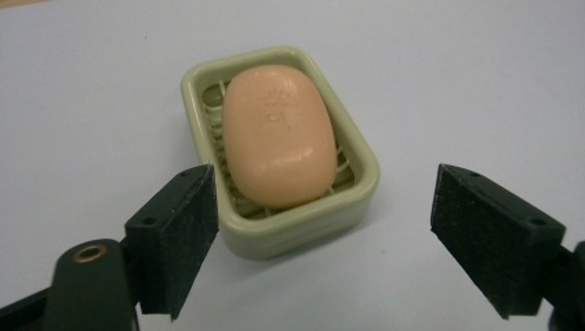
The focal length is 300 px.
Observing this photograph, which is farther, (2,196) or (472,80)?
(472,80)

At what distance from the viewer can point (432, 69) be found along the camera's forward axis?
240 millimetres

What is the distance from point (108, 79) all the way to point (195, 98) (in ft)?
0.328

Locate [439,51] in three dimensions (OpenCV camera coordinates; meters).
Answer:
(0.124, -0.097, 0.252)

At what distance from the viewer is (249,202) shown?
0.501ft

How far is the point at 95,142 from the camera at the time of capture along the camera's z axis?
19.3 centimetres

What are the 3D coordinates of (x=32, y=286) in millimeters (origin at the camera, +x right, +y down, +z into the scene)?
(-128, 59, 146)

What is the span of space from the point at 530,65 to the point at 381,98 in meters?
0.138

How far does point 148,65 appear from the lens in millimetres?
234

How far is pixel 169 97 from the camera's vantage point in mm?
216

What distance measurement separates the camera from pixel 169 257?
2.67 inches

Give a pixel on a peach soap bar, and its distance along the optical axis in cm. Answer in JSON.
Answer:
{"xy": [279, 135], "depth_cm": 14.2}

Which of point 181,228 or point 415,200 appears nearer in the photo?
point 181,228

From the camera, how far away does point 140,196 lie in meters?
0.173

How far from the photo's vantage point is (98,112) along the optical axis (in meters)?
0.207

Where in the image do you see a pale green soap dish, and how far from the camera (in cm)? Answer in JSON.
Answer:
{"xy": [297, 231], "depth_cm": 14.2}

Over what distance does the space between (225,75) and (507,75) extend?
8.71 inches

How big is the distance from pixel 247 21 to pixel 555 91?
0.258m

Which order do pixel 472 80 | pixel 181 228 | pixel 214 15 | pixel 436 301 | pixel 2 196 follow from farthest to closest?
1. pixel 214 15
2. pixel 472 80
3. pixel 2 196
4. pixel 436 301
5. pixel 181 228
